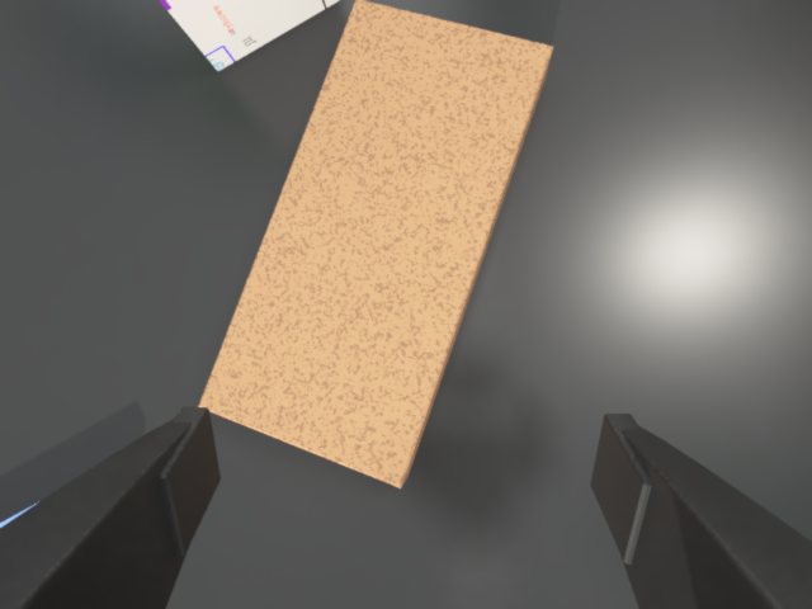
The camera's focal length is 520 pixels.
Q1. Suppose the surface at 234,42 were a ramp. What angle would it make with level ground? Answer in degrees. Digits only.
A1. 90

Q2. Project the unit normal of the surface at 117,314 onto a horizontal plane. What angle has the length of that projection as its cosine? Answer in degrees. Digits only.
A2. 90

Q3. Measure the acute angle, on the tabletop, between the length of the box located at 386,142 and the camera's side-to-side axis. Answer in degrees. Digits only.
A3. 70

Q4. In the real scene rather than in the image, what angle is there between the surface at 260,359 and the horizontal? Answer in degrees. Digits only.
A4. 0

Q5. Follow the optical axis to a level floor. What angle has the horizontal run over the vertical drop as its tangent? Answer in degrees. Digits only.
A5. 11

